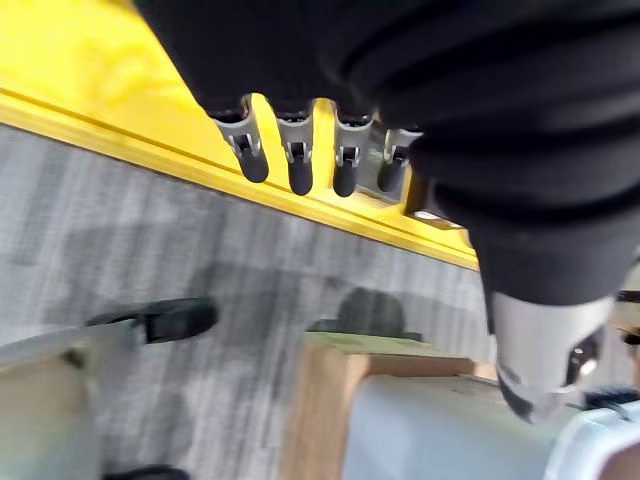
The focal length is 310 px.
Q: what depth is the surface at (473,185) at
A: The camera is 0.062 m from the surface at (473,185).
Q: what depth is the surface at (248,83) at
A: The camera is 0.082 m from the surface at (248,83).
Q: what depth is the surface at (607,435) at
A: The camera is 0.243 m from the surface at (607,435).
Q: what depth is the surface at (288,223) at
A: The camera is 0.637 m from the surface at (288,223).
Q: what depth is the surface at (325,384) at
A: The camera is 0.588 m from the surface at (325,384).
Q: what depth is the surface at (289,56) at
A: The camera is 0.070 m from the surface at (289,56).
